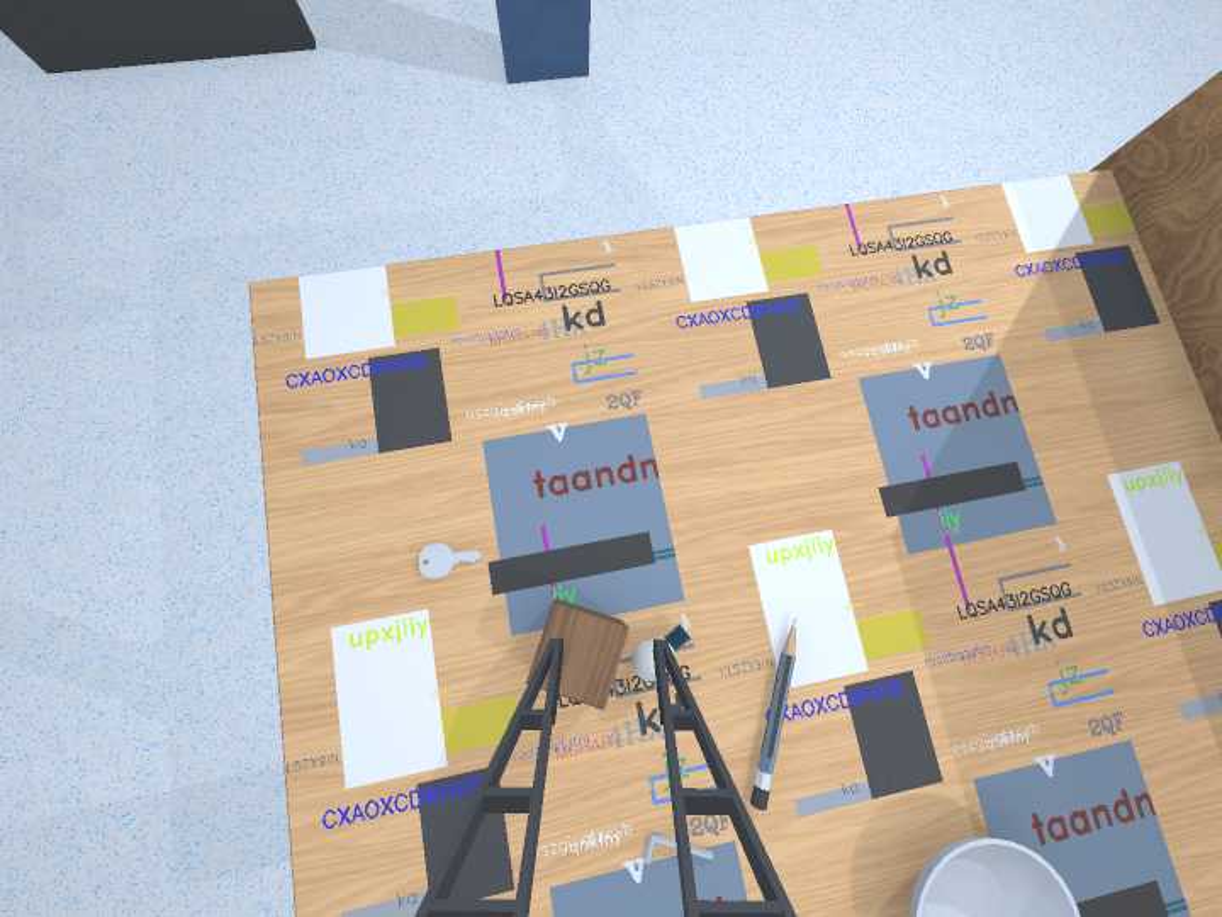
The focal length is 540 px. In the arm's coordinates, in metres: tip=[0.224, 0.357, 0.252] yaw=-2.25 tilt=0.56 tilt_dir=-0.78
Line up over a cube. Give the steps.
Cube: pixel (584, 651)
Spot straight below the gripper: (588, 597)
Gap right in the image ≈ -0.003 m
Gap up in the image ≈ -0.030 m
Image right, in the arm's axes = (cos(yaw), sin(yaw)) = (cos(-2.25), sin(-2.25)) = (-0.628, -0.778)
Image up, in the arm's axes = (-sin(yaw), cos(yaw)) = (0.778, -0.628)
Move = gap right * image right + gap up * image up = -0.003 * (-0.628, -0.778) + (-0.030) * (0.778, -0.628) = (-0.021, 0.021) m
Goal = tip + move = (0.224, 0.357) + (-0.021, 0.021) = (0.203, 0.378) m
Distance to move = sqrt((-0.021)^2 + 0.021^2) = 0.030 m
Already lined up (within 0.02 m)? 0.030 >= 0.02, so no
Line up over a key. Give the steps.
Key: pixel (443, 559)
Spot straight below the gripper: (588, 597)
Gap right in the image ≈ -0.103 m
Gap up in the image ≈ 0.026 m
Image right, in the arm's axes = (cos(yaw), sin(yaw)) = (cos(-2.25), sin(-2.25)) = (-0.628, -0.778)
Image up, in the arm's axes = (-sin(yaw), cos(yaw)) = (0.778, -0.628)
Move = gap right * image right + gap up * image up = -0.103 * (-0.628, -0.778) + 0.026 * (0.778, -0.628) = (0.085, 0.064) m
Goal = tip + move = (0.224, 0.357) + (0.085, 0.064) = (0.309, 0.421) m
Distance to move = sqrt(0.085^2 + 0.064^2) = 0.106 m
Already lined up (within 0.02 m)? 0.106 >= 0.02, so no
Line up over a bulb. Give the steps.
Bulb: pixel (645, 652)
Spot straight below the gripper: (588, 597)
Gap right in the image ≈ 0.038 m
Gap up in the image ≈ -0.035 m
Image right, in the arm's axes = (cos(yaw), sin(yaw)) = (cos(-2.25), sin(-2.25)) = (-0.628, -0.778)
Image up, in the arm's axes = (-sin(yaw), cos(yaw)) = (0.778, -0.628)
Move = gap right * image right + gap up * image up = 0.038 * (-0.628, -0.778) + (-0.035) * (0.778, -0.628) = (-0.051, -0.008) m
Goal = tip + move = (0.224, 0.357) + (-0.051, -0.008) = (0.173, 0.349) m
Distance to move = sqrt((-0.051)^2 + (-0.008)^2) = 0.052 m
Already lined up (within 0.02 m)? 0.052 >= 0.02, so no
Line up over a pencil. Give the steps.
Pencil: pixel (774, 722)
Spot straight below the gripper: (588, 597)
Gap right in the image ≈ 0.128 m
Gap up in the image ≈ -0.082 m
Image right, in the arm's axes = (cos(yaw), sin(yaw)) = (cos(-2.25), sin(-2.25)) = (-0.628, -0.778)
Image up, in the arm's axes = (-sin(yaw), cos(yaw)) = (0.778, -0.628)
Move = gap right * image right + gap up * image up = 0.128 * (-0.628, -0.778) + (-0.082) * (0.778, -0.628) = (-0.144, -0.048) m
Goal = tip + move = (0.224, 0.357) + (-0.144, -0.048) = (0.080, 0.309) m
Distance to move = sqrt((-0.144)^2 + (-0.048)^2) = 0.152 m
Already lined up (within 0.02 m)? 0.152 >= 0.02, so no
